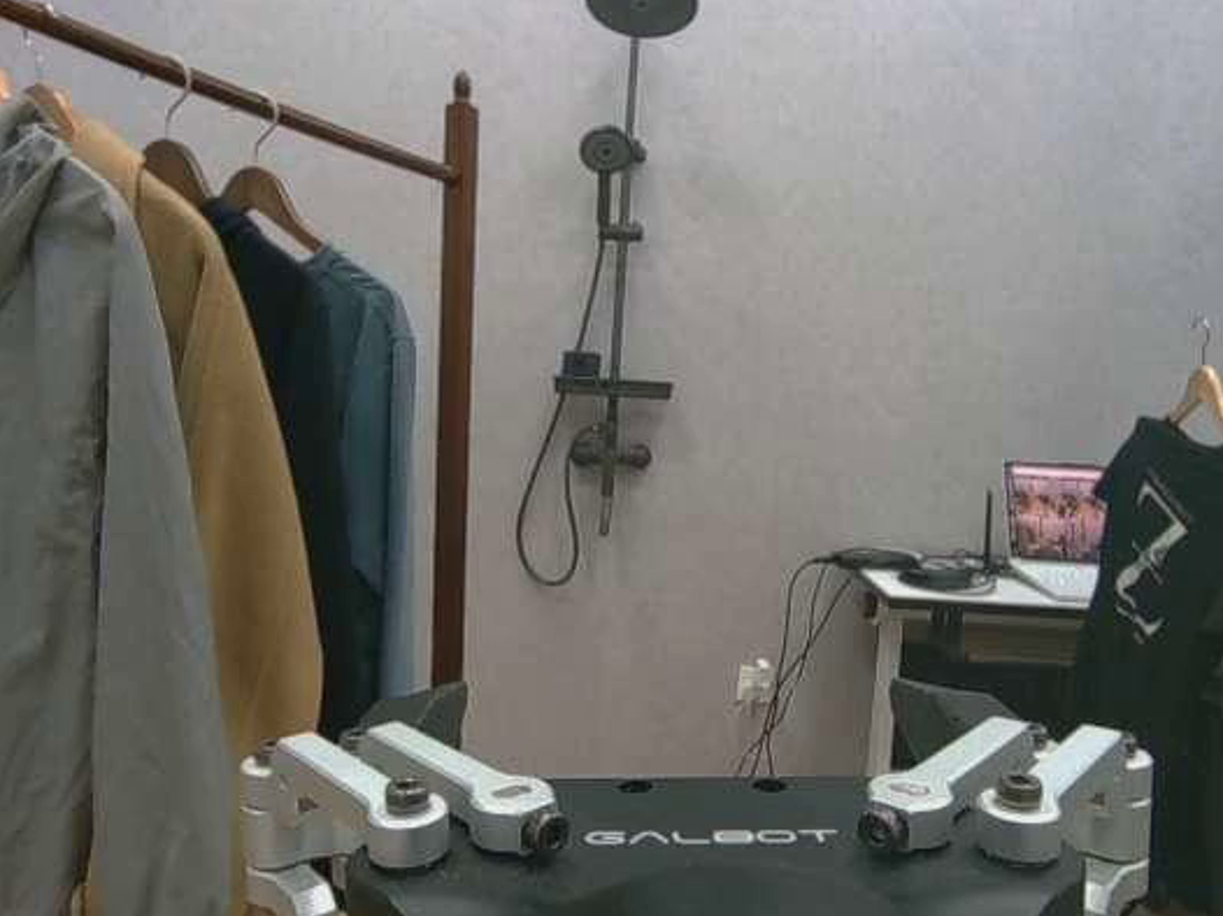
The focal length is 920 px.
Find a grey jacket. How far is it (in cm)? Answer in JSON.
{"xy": [68, 673], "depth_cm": 72.5}
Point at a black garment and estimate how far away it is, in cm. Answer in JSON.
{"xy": [287, 315], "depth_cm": 88.9}
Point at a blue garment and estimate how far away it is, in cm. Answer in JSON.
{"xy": [375, 354], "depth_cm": 97.6}
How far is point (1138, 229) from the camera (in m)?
2.21
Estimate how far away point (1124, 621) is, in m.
1.46
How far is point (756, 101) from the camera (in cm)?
219.6
